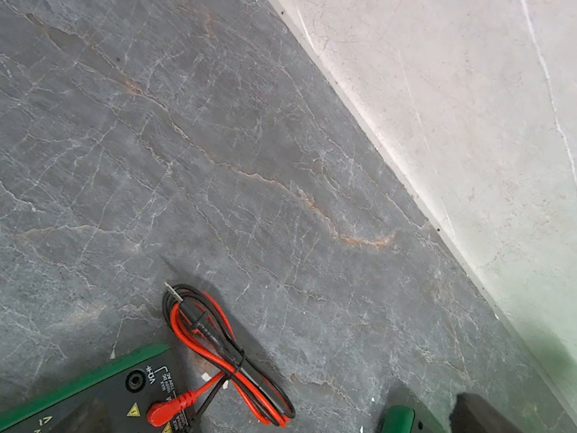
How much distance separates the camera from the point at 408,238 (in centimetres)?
38.4

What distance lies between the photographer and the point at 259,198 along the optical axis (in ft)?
0.959

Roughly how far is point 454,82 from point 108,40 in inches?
11.66

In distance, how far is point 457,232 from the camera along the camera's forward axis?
1.446ft

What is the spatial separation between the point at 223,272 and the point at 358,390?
0.478 ft

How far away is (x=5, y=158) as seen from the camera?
0.662 feet

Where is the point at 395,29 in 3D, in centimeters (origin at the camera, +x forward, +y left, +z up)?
(34.4, -10.0, 16.4)

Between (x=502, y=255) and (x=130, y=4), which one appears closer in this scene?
(x=130, y=4)

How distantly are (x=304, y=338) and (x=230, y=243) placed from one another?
0.294ft

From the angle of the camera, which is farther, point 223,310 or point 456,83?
point 456,83

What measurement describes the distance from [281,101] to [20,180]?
0.210 metres

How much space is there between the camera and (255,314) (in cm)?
26.4

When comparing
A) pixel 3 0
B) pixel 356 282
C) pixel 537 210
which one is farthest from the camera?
pixel 537 210

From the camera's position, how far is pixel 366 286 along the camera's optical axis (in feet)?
1.093

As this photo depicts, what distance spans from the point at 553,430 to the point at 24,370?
54.8 cm

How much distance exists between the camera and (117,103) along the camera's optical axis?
0.247m

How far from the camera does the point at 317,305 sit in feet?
0.972

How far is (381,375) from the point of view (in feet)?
1.034

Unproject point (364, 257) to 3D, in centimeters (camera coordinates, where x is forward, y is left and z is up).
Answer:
(34.0, -7.0, -3.5)

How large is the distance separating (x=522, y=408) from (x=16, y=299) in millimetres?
496

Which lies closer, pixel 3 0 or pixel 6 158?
pixel 6 158

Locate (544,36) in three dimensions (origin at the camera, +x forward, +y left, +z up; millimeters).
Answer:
(292, -202, 133)

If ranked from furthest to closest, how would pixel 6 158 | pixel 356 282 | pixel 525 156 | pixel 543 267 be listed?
pixel 543 267, pixel 525 156, pixel 356 282, pixel 6 158
